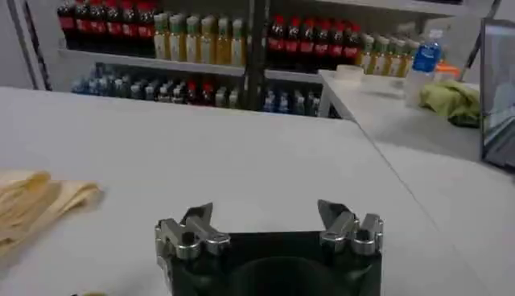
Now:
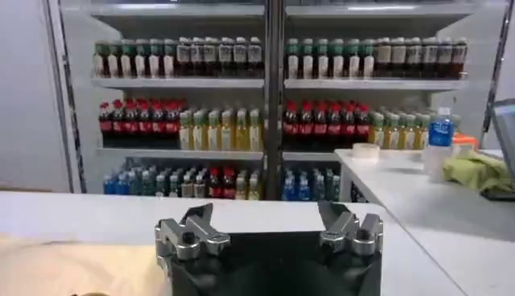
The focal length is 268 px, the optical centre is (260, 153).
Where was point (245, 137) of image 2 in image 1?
[227, 50]
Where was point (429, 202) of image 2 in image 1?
[400, 123]
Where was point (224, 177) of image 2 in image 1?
[202, 92]
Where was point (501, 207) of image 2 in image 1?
[463, 132]
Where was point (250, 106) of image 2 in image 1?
[233, 15]
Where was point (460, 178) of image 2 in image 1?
[434, 105]
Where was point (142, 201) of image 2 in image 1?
[114, 102]
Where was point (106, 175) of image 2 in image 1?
[75, 81]
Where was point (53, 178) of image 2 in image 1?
[14, 83]
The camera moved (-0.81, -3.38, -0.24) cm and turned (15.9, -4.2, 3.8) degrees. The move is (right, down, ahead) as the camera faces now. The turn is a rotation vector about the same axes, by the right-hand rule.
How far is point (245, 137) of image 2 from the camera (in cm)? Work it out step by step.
In image 1: (227, 50)
Lens distortion: small
Without the rotation = (227, 50) rotated by (-15.9, 4.2, -3.8) degrees = (244, 131)
Parallax in y = 131 - 137 = -6 px, too small to triangulate
Depth ≈ 136.6 cm
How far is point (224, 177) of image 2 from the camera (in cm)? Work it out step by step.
In image 1: (202, 92)
Lens distortion: small
Without the rotation = (202, 92) rotated by (-15.9, 4.2, -3.8) degrees = (222, 171)
Parallax in y = 171 - 177 = -6 px, too small to triangulate
Depth ≈ 142.9 cm
